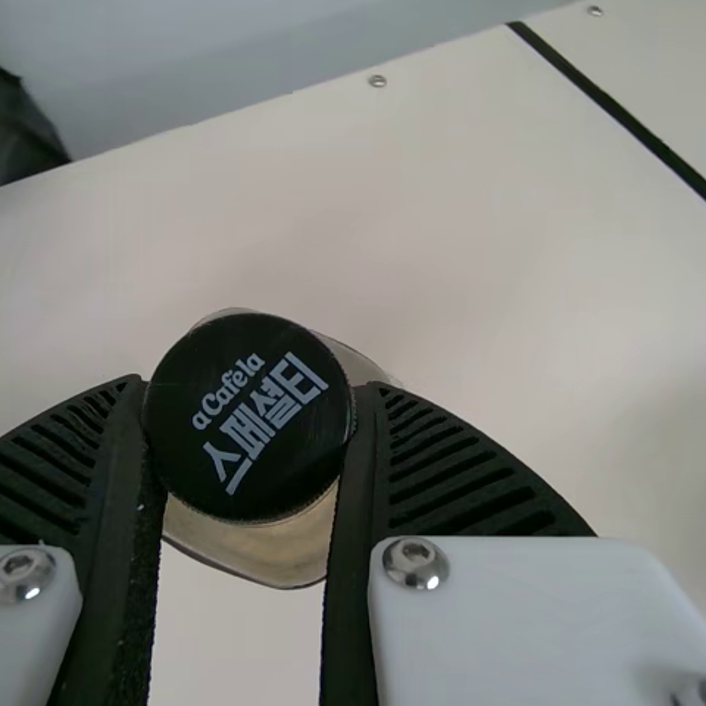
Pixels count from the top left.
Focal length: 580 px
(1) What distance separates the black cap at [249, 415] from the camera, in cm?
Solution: 10.4 cm.
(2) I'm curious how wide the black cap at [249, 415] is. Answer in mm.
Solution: 37 mm.
